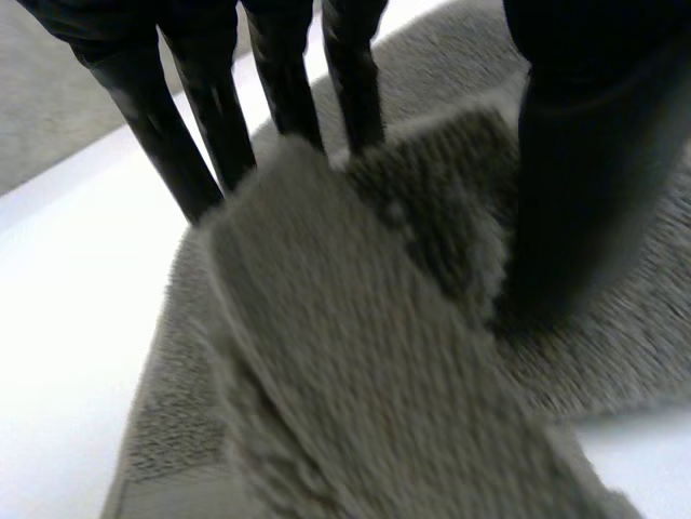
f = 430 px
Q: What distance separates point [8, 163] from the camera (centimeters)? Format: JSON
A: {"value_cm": 53.8}
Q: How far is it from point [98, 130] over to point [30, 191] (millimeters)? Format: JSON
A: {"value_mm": 131}
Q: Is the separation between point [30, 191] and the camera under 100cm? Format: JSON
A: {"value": true}
